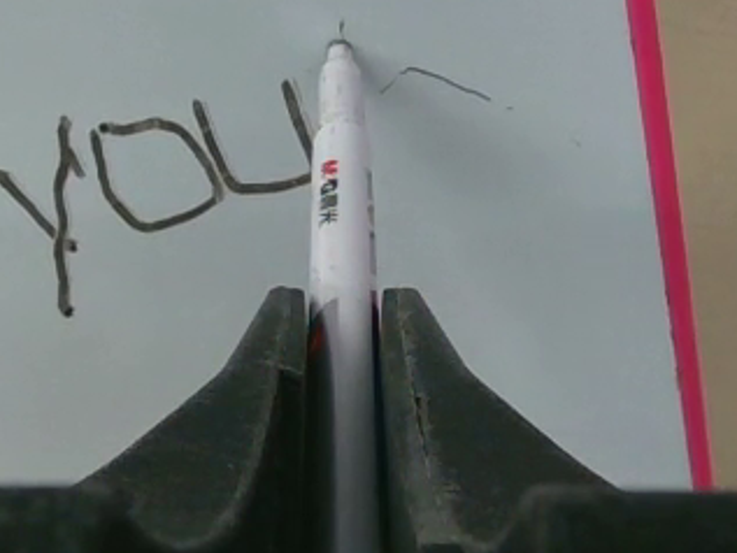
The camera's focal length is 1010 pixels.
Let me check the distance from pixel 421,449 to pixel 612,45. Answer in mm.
My estimate is 136mm.

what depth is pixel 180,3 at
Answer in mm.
Depth: 186mm.

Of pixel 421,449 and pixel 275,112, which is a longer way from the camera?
Pixel 275,112, I'd say.

